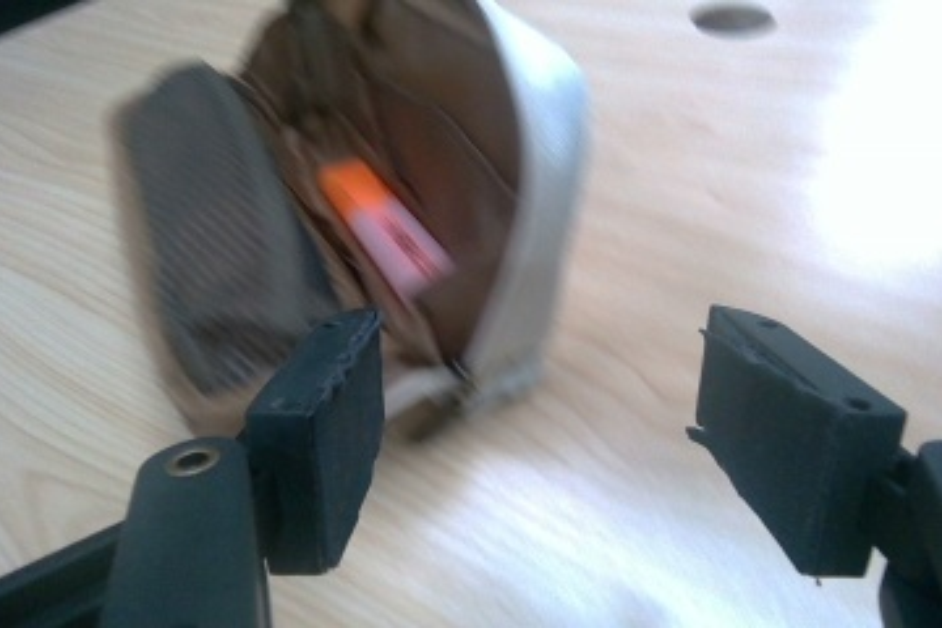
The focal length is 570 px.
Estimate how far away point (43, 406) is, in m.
0.209
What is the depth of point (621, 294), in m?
0.216
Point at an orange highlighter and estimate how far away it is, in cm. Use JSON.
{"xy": [412, 260], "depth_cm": 21.3}
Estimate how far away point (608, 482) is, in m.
0.168
